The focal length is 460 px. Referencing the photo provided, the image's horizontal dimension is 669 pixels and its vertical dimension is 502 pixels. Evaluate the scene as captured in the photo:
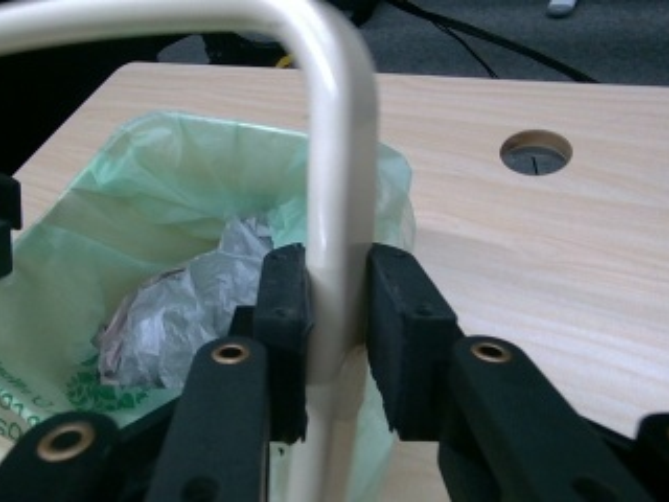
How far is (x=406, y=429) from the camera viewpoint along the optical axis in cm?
8.1

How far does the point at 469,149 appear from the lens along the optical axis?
381 millimetres

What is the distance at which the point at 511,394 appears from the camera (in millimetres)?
65

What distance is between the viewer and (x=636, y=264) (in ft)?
0.969

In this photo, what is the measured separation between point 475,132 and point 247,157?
0.740 feet

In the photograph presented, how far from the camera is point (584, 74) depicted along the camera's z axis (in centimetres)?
129.1

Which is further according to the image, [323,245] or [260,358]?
[323,245]

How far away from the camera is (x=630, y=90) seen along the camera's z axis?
38.0 centimetres

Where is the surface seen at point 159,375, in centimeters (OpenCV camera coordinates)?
(-9.1, 6.5, 22.8)

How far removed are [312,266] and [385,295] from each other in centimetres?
1.8

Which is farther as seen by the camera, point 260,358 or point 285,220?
point 285,220

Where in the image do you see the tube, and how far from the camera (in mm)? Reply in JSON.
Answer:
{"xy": [339, 210], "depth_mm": 96}

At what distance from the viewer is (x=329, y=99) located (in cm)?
9.3

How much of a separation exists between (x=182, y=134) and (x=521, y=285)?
229mm

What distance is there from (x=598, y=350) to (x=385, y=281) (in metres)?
0.234

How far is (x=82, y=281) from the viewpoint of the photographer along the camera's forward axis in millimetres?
242

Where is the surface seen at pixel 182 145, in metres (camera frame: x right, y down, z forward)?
(-0.086, -0.060, 0.250)

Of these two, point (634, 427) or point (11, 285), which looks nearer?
point (11, 285)
